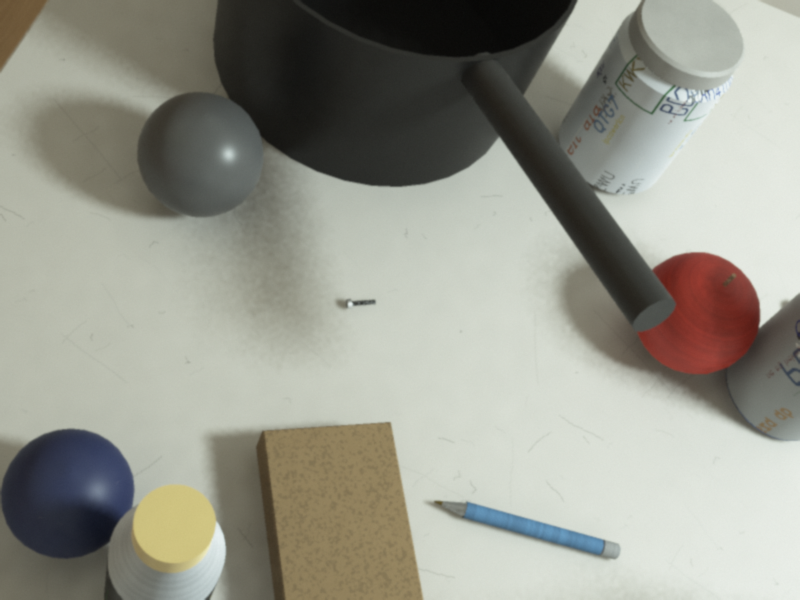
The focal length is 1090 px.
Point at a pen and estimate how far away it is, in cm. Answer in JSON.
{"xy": [534, 528], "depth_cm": 55.5}
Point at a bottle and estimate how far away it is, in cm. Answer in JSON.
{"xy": [166, 548], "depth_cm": 39.7}
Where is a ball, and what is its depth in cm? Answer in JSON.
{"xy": [66, 493], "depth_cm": 45.6}
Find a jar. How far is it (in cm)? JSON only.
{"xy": [651, 92], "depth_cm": 60.9}
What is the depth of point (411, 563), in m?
0.514
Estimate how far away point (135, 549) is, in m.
0.404
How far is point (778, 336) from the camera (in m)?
0.590
